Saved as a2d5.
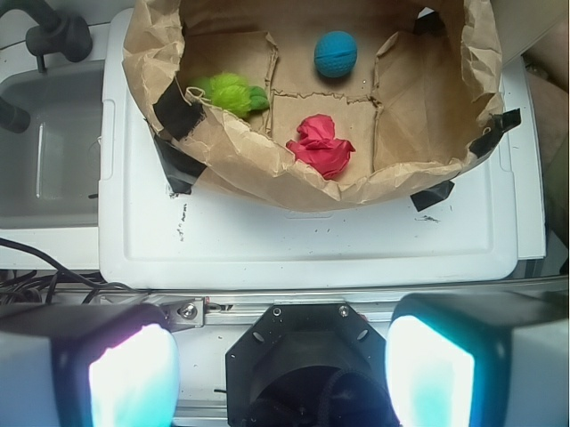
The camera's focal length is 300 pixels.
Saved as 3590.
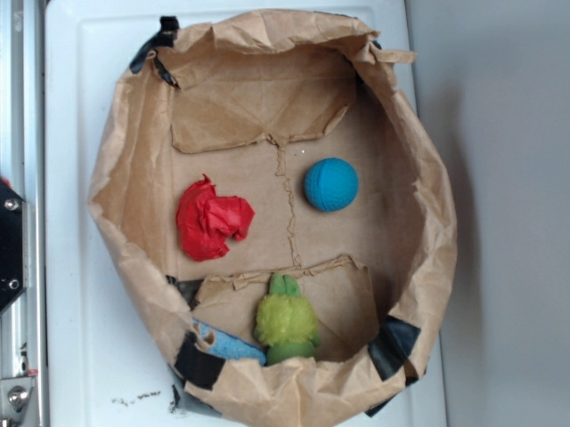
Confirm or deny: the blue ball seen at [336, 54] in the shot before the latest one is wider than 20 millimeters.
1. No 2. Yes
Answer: 2
